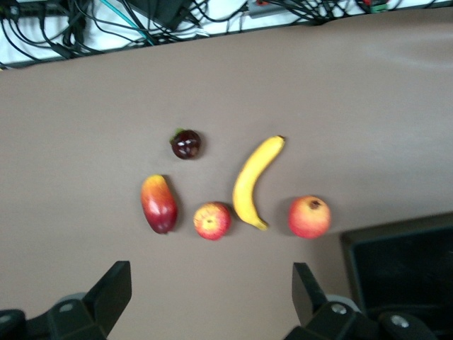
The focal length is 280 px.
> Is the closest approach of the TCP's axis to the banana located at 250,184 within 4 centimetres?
No.
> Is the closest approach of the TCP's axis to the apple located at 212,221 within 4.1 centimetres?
No.
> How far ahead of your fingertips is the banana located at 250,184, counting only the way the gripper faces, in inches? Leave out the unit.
14.8
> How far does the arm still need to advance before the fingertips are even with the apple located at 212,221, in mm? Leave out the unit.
350
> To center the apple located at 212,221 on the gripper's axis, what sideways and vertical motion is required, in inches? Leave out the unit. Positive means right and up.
(-0.8, -2.4)
